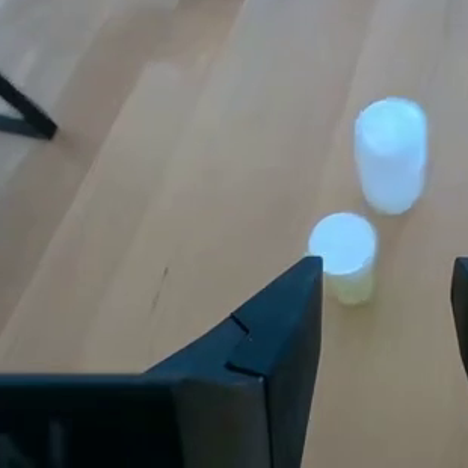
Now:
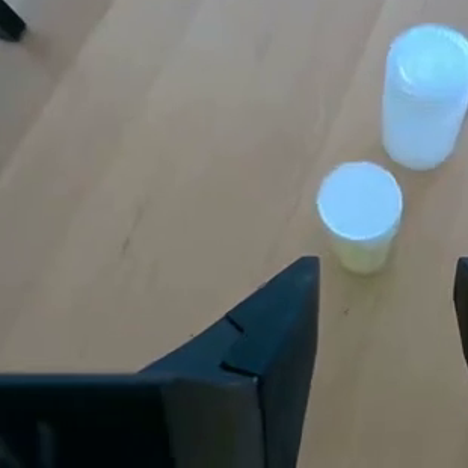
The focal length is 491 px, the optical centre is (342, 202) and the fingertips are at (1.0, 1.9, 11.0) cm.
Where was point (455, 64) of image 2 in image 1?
[409, 127]
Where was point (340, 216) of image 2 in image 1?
[327, 257]
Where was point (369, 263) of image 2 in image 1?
[357, 295]
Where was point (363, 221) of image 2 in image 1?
[346, 259]
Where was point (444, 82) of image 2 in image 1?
[402, 142]
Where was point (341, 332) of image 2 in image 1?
[337, 358]
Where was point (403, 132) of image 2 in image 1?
[376, 184]
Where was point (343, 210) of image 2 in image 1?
[331, 252]
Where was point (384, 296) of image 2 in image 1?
[373, 323]
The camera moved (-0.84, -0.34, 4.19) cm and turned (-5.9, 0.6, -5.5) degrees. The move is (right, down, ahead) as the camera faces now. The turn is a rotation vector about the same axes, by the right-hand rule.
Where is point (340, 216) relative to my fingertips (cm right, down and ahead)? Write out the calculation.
In image 1: (327, 257)
Lens distortion: small
Without the rotation = (327, 257) rotated by (5.9, -0.6, 5.5) degrees = (319, 204)
Parallax in x = 319 - 340 = -21 px
Pixels from centre = 319 - 342 = -23 px
Depth = (focal length × move right - pixels from centre × move ahead) / parallax = (491 × (-0.84) - (-23) × 4.19) / (-21) = (-412.44 - (-96.37)) / (-21) = -316.07 / (-21) = 15.1 cm
Right of the camera = (x - centre x) × depth / focal length = (340 - 342) × 15.1 / 491 = -0.1 cm
Down from the camera = (y - centre y) × depth / focal length = (216 - 202) × 15.1 / 491 = 0.4 cm
From the fingertips = (right, down, depth) - fingertips = (-0.1, 0.4, 15.1) - (1.0, 1.9, 11.0) = (-1.1, -1.5, 4.1) cm
Would closing now pinch that exact spot? no
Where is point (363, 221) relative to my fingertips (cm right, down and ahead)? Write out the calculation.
In image 1: (346, 259)
Lens distortion: small
Without the rotation = (346, 259) rotated by (5.9, -0.6, 5.5) degrees = (338, 208)
Parallax in x = 338 - 363 = -25 px
Pixels from centre = 338 - 342 = -4 px
Depth = (focal length × move right - pixels from centre × move ahead) / parallax = (491 × (-0.84) - (-4) × 4.19) / (-25) = (-412.44 - (-16.76)) / (-25) = -395.68 / (-25) = 15.8 cm
Right of the camera = (x - centre x) × depth / focal length = (363 - 342) × 15.8 / 491 = 0.7 cm
Down from the camera = (y - centre y) × depth / focal length = (221 - 202) × 15.8 / 491 = 0.6 cm
From the fingertips = (right, down, depth) - fingertips = (0.7, 0.6, 15.8) - (1.0, 1.9, 11.0) = (-0.3, -1.3, 4.8) cm
Would closing now pinch that exact spot? no
